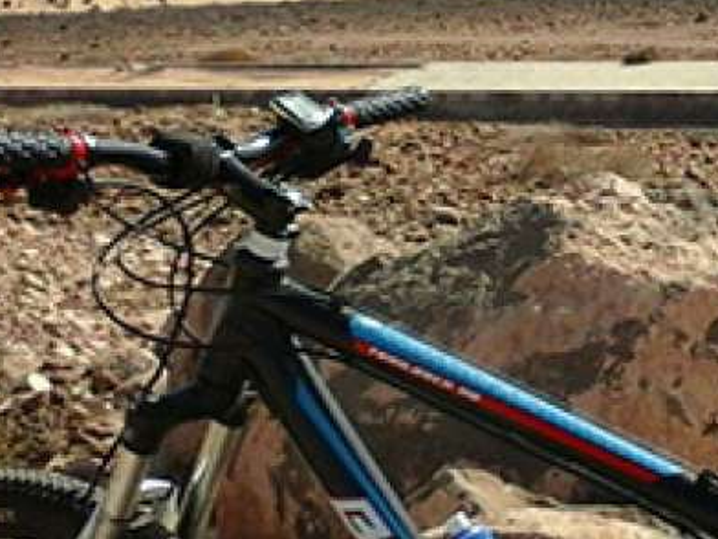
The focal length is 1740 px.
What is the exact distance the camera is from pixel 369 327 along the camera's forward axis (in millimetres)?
2528

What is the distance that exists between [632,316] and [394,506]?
2318mm

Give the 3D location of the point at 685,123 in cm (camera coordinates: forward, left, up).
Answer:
(1382, -262, 116)

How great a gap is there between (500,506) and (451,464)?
1.87ft

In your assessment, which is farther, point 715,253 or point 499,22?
point 499,22

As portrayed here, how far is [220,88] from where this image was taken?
50.0ft

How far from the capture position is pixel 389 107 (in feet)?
9.65

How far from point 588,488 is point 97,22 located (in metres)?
19.3

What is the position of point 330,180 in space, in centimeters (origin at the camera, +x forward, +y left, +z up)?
(1161, 18, 59)

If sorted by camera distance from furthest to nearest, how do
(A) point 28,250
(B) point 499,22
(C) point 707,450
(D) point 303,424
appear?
(B) point 499,22 > (A) point 28,250 > (C) point 707,450 > (D) point 303,424

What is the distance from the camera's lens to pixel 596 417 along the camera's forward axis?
4.78 meters

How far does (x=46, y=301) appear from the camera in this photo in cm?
875

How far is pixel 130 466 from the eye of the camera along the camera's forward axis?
2.63m

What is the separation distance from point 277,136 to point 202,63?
15.2 m

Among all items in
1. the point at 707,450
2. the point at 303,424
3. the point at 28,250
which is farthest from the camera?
the point at 28,250

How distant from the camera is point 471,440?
16.1 feet

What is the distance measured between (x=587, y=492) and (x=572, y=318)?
49 centimetres

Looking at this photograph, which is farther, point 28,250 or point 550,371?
point 28,250

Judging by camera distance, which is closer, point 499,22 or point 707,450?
point 707,450

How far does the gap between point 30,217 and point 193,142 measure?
27.5 ft

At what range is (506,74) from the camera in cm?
1554

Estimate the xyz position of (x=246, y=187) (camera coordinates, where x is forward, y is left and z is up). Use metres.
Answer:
(2.56, 0.16, 0.12)

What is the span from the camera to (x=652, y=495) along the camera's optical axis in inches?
91.4
